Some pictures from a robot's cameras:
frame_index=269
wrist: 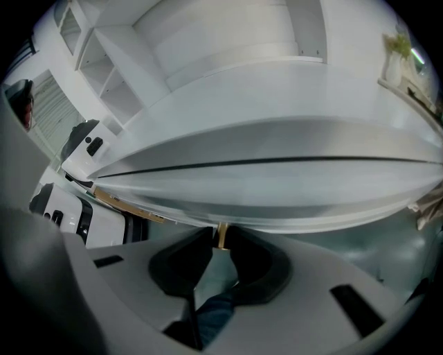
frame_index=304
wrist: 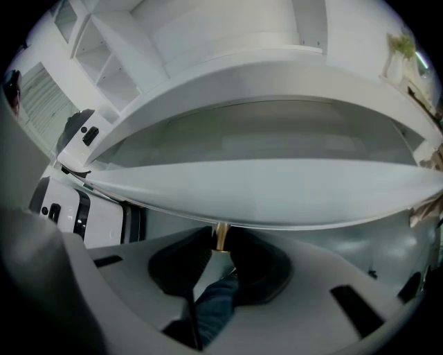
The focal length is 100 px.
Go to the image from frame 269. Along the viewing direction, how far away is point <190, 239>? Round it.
Approximately 7 centimeters.
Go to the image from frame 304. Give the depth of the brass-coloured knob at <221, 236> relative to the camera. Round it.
Approximately 9 centimeters.
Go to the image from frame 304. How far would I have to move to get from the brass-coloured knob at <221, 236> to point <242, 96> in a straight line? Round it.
Approximately 11 centimeters.
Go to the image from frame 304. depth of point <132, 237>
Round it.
Approximately 76 centimeters.
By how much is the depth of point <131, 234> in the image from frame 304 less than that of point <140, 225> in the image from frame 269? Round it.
14 centimeters.
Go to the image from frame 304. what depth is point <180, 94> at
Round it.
Approximately 4 centimeters.
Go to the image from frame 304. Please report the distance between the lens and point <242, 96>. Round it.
Approximately 4 centimeters.
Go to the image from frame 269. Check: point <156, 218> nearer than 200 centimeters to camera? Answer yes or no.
Yes.
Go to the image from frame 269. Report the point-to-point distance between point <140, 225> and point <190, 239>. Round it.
Approximately 127 centimeters.
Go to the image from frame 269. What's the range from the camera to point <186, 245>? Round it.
Approximately 6 centimeters.
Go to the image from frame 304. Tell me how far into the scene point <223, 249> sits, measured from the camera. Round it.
Approximately 9 centimeters.
